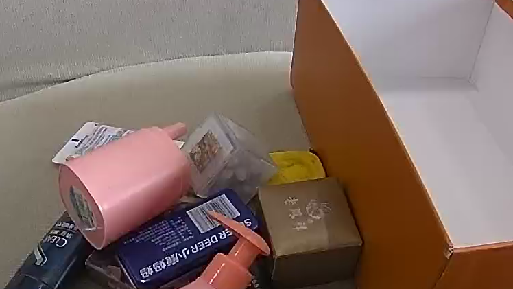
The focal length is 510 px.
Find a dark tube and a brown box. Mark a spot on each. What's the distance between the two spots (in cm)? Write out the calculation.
Dark tube: pixel (42, 266), depth ≈ 31.2 cm
Brown box: pixel (311, 231), depth ≈ 31.8 cm
Gap across the image ≈ 17.3 cm
Depth gap = 31.8 − 31.2 = 0.6 cm
Distance = √(gap across the image² + depth gap²) = √(17.3² + 0.6²) = 17.3 cm
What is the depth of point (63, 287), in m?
0.314
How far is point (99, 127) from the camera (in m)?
0.446
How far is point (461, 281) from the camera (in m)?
0.218
